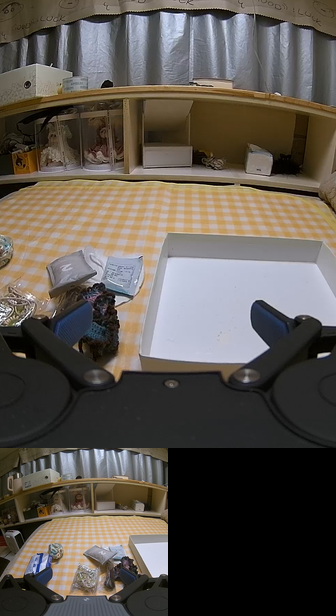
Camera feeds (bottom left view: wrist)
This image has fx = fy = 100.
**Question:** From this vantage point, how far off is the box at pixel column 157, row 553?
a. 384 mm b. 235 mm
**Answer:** a

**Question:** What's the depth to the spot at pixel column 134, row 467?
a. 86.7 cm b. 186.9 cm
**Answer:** a

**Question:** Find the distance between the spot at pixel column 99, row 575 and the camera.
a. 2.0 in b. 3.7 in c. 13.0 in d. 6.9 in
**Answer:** c

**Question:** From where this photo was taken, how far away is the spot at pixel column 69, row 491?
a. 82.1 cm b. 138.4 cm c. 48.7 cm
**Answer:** a

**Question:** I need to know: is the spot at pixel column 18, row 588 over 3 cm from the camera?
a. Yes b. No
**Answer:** a

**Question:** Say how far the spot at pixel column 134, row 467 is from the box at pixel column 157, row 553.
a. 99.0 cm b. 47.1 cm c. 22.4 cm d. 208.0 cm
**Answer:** a

